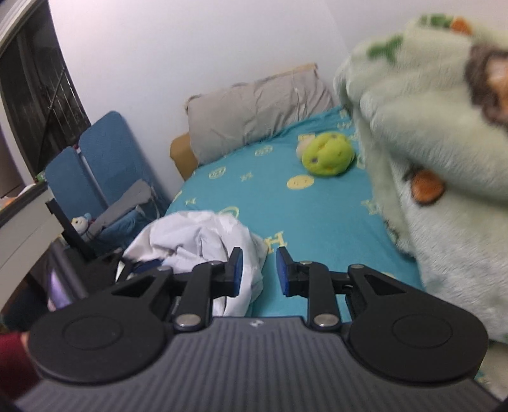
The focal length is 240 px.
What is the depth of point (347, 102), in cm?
31.8
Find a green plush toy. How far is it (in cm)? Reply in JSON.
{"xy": [327, 153], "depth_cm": 55.0}
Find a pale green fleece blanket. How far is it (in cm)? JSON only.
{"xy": [415, 115], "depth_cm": 15.6}
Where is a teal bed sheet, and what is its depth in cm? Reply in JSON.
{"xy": [327, 221], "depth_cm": 42.6}
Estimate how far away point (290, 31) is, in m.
1.02
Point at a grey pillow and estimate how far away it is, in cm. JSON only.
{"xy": [226, 119], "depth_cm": 101.2}
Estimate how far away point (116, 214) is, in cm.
99.1
